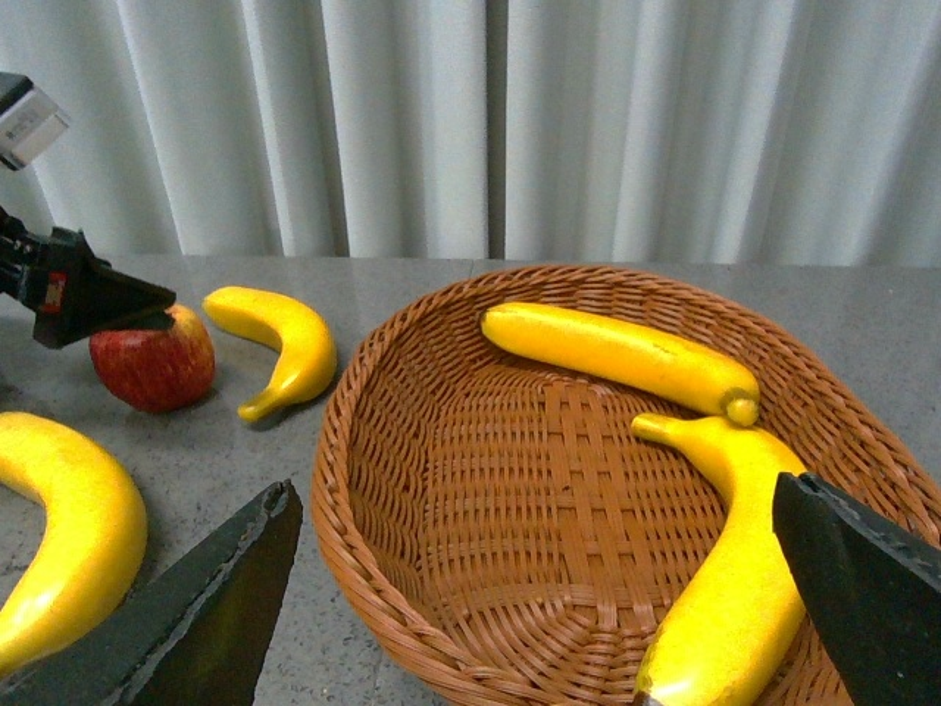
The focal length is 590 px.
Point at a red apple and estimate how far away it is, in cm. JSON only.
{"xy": [162, 371], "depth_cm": 36.5}
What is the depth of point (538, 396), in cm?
38.5
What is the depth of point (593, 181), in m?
0.619
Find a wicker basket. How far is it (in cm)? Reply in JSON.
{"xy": [515, 543], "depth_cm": 27.9}
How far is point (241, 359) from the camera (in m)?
0.452
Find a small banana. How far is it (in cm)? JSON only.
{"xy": [272, 319], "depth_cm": 44.5}
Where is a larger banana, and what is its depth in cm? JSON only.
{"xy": [649, 359], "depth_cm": 35.9}
